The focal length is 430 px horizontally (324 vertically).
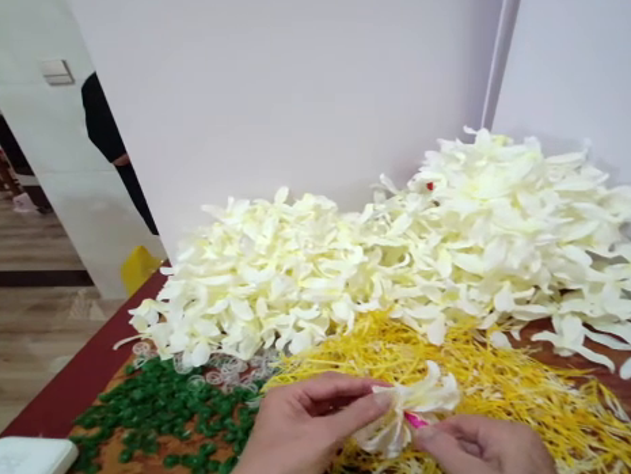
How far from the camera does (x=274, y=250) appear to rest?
1.566 feet

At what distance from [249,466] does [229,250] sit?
0.295 m

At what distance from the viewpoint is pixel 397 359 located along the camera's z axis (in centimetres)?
39.2

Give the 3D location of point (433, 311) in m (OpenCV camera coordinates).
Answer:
(0.125, 0.105, 0.443)

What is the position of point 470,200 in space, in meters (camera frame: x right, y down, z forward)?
(0.163, -0.051, 0.434)

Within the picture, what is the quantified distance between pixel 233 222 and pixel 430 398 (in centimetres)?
31.8

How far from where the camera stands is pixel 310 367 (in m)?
0.395

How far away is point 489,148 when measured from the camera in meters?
0.482

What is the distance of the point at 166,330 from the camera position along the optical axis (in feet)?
1.634

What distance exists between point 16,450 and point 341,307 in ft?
1.006

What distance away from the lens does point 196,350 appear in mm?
460

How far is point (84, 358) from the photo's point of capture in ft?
1.637

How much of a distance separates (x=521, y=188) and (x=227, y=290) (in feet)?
1.100

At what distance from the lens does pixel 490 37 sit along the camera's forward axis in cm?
54.8

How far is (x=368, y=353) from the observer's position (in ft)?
1.288

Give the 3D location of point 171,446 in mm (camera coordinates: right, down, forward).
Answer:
(-122, 237, 373)
